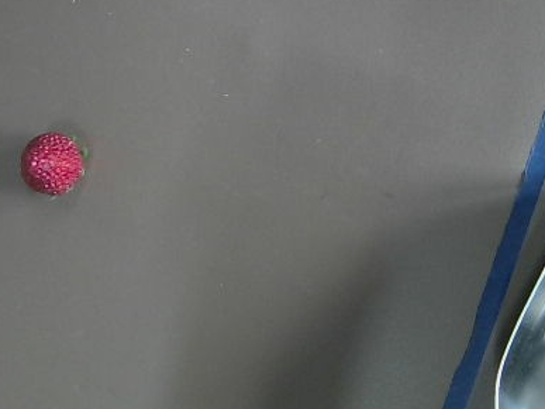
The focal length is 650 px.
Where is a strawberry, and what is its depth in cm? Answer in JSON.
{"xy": [52, 167], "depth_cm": 32.5}
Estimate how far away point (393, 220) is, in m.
0.321
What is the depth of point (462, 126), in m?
0.319
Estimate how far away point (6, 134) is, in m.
0.358
